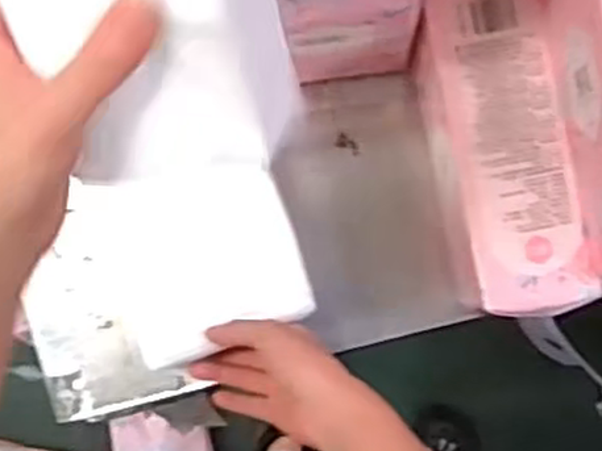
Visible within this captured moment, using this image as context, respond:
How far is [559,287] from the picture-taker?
2.003ft

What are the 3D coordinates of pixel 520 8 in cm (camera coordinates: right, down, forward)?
(15.3, -14.8, 61.8)

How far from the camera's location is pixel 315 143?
74.5cm

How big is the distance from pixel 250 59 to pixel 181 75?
0.089 feet

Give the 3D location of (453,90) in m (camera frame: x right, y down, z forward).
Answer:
(0.106, -0.092, 0.615)

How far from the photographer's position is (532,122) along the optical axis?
0.614 meters

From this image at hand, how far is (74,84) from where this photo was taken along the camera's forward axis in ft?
1.133

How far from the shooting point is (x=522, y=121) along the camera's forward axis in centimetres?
61.2

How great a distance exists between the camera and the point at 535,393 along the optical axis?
4.462 ft

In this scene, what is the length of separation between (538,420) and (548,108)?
856 millimetres

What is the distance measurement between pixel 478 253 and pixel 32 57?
13.88 inches

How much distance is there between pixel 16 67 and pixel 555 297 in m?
0.394

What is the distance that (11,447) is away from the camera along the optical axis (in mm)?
1363

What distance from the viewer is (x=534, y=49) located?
616 mm

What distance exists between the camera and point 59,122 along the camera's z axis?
1.143 ft

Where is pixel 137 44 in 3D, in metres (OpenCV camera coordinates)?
(-0.057, -0.065, 0.341)
